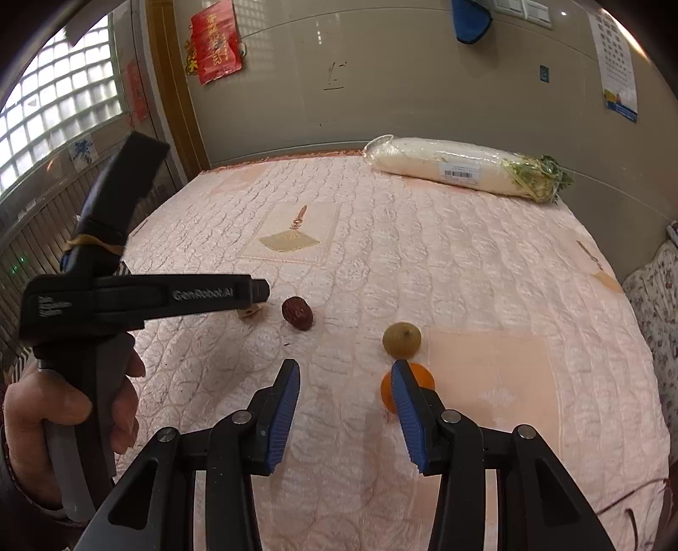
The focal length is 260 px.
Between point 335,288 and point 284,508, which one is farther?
point 335,288

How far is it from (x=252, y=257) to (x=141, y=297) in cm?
19.9

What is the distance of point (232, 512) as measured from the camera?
0.039 meters

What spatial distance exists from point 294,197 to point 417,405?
0.358 meters

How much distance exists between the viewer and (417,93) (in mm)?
471

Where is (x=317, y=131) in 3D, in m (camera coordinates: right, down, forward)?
(-0.063, -0.463, 0.604)

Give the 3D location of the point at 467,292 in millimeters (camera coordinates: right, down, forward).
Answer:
(108, -7, 204)

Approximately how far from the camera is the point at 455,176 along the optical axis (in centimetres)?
32.1

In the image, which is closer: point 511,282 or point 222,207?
point 511,282

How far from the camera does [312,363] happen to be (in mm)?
178

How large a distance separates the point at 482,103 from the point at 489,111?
27mm

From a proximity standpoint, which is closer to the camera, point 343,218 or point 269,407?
point 269,407

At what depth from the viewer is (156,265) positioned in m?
0.297

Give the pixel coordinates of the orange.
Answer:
(422,377)

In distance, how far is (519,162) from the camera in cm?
26.6

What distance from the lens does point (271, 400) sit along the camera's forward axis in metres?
0.083

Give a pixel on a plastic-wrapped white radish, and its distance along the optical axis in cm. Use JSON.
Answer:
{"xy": [462, 170], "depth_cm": 30.8}

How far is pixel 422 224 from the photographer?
0.930 ft

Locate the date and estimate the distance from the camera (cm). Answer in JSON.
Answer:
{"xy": [298, 313], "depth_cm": 19.3}

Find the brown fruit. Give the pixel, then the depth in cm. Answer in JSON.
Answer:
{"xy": [401, 339], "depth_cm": 16.1}

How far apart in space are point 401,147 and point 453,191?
102 mm
